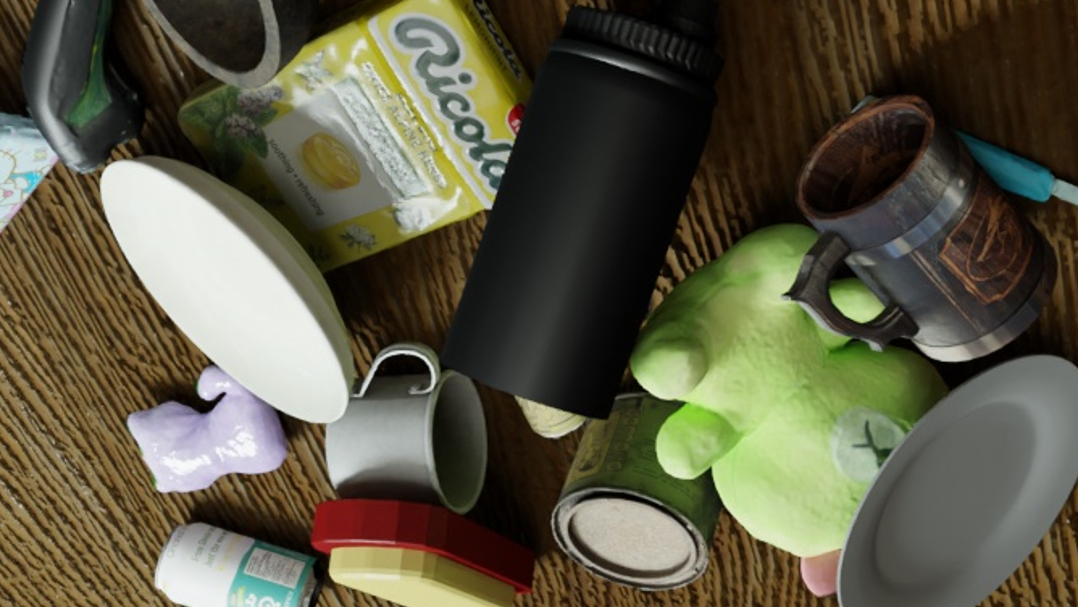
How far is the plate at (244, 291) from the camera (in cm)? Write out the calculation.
Endpoints: (106, 166), (347, 407)
Physical size: about 18.6 cm
Size in the image = sqrt((347 - 106)^2 + (407 - 166)^2) = 341 px
Focal length: about 1480 px
Distance = focal length * physical size / size in the image = 1480 * 18.6 / 341 = 80.7 cm
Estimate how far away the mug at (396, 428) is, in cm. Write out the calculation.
Endpoints: (405, 342), (405, 500)
Physical size: about 9.1 cm
Size in the image = 500 - 342 = 158 px
Distance = focal length * physical size / size in the image = 1480 * 9.1 / 158 = 85.2 cm
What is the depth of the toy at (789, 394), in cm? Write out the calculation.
Endpoints: (664, 297), (886, 462)
Physical size: about 14.4 cm
Size in the image = sqrt((886 - 664)^2 + (462 - 297)^2) = 277 px
Distance = focal length * physical size / size in the image = 1480 * 14.4 / 277 = 76.9 cm
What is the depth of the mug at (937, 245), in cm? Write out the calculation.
Endpoints: (798, 274), (1056, 272)
Physical size: about 12.2 cm
Size in the image = sqrt((1056 - 798)^2 + (274 - 272)^2) = 258 px
Distance = focal length * physical size / size in the image = 1480 * 12.2 / 258 = 70.0 cm
